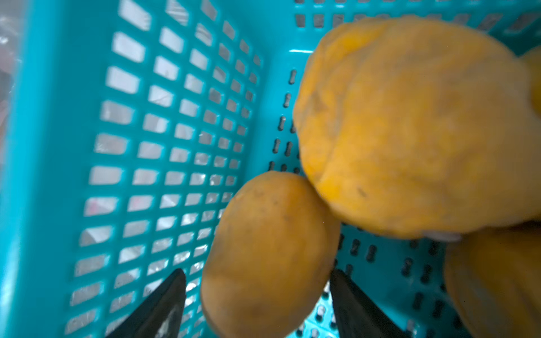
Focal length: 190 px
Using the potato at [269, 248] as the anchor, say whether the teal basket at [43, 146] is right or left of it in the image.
left

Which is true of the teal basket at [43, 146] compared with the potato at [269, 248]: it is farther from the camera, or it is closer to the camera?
closer

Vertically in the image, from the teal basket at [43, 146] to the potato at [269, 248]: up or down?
down

